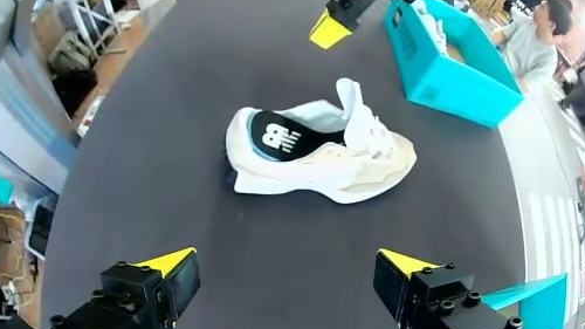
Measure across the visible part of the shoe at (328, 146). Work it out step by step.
True size: about 21.2 cm
Endpoints: (238, 173), (386, 129)
Apparent size = sqrt((386 - 238)^2 + (173 - 129)^2) = 154 px
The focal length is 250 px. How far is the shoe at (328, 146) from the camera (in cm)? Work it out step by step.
Distance from the camera = focal length * true size / apparent size = 250 * 21.2 / 154 = 34.4 cm
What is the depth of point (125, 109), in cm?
39.7
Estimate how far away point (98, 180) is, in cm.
33.0
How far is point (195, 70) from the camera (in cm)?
45.4
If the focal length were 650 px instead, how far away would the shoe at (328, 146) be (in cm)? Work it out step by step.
Distance from the camera = focal length * true size / apparent size = 650 * 21.2 / 154 = 89.5 cm
